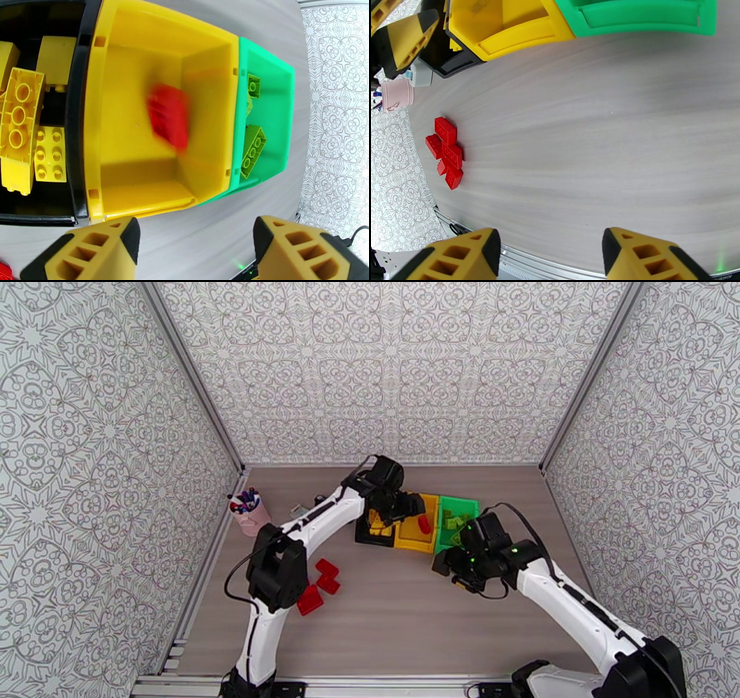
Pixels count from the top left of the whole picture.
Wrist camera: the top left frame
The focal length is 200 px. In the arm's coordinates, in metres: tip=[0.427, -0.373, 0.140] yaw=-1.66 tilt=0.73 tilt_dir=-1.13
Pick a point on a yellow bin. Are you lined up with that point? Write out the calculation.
Yellow bin: at (139, 195)
Where the gripper would land if lowered straight down: (120, 170)
Error right in the image ~ 0.011 m
Error up in the image ~ -0.022 m
Image right, in the arm's axes = (cos(yaw), sin(yaw)) = (cos(-1.66), sin(-1.66)) = (-0.089, -0.996)
Image up, in the arm's axes = (-sin(yaw), cos(yaw)) = (0.996, -0.089)
Move = error right * image right + error up * image up = 0.011 * (-0.089, -0.996) + (-0.022) * (0.996, -0.089) = (-0.023, -0.009) m
Target = tip + move = (0.427, -0.373) + (-0.023, -0.009) = (0.404, -0.382) m
Distance to move = sqrt((-0.023)**2 + (-0.009)**2) = 0.025 m
Lined up (within 0.02 m)? 0.025 >= 0.02, so no
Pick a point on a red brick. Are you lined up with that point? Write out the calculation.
Red brick: at (168, 115)
Where the gripper would land if lowered straight down: (120, 170)
Error right in the image ~ 0.041 m
Error up in the image ~ 0.055 m
Image right, in the arm's axes = (cos(yaw), sin(yaw)) = (cos(-1.66), sin(-1.66)) = (-0.089, -0.996)
Image up, in the arm's axes = (-sin(yaw), cos(yaw)) = (0.996, -0.089)
Move = error right * image right + error up * image up = 0.041 * (-0.089, -0.996) + 0.055 * (0.996, -0.089) = (0.051, -0.046) m
Target = tip + move = (0.427, -0.373) + (0.051, -0.046) = (0.478, -0.419) m
Distance to move = sqrt(0.051**2 + (-0.046)**2) = 0.069 m
Lined up (within 0.02 m)? 0.069 >= 0.02, so no
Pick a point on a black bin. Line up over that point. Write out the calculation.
Black bin: at (79, 137)
Where the gripper would land if lowered straight down: (120, 170)
Error right in the image ~ -0.044 m
Error up in the image ~ 0.046 m
Image right, in the arm's axes = (cos(yaw), sin(yaw)) = (cos(-1.66), sin(-1.66)) = (-0.089, -0.996)
Image up, in the arm's axes = (-sin(yaw), cos(yaw)) = (0.996, -0.089)
Move = error right * image right + error up * image up = -0.044 * (-0.089, -0.996) + 0.046 * (0.996, -0.089) = (0.050, 0.040) m
Target = tip + move = (0.427, -0.373) + (0.050, 0.040) = (0.477, -0.333) m
Distance to move = sqrt(0.050**2 + 0.040**2) = 0.064 m
Already lined up (within 0.02 m)? 0.064 >= 0.02, so no
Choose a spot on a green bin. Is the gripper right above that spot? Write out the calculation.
Green bin: at (276, 92)
Where the gripper would land if lowered straight down: (120, 170)
Error right in the image ~ 0.192 m
Error up in the image ~ 0.086 m
Image right, in the arm's axes = (cos(yaw), sin(yaw)) = (cos(-1.66), sin(-1.66)) = (-0.089, -0.996)
Image up, in the arm's axes = (-sin(yaw), cos(yaw)) = (0.996, -0.089)
Move = error right * image right + error up * image up = 0.192 * (-0.089, -0.996) + 0.086 * (0.996, -0.089) = (0.069, -0.199) m
Target = tip + move = (0.427, -0.373) + (0.069, -0.199) = (0.496, -0.572) m
Distance to move = sqrt(0.069**2 + (-0.199)**2) = 0.211 m
Lined up (within 0.02 m)? 0.211 >= 0.02, so no
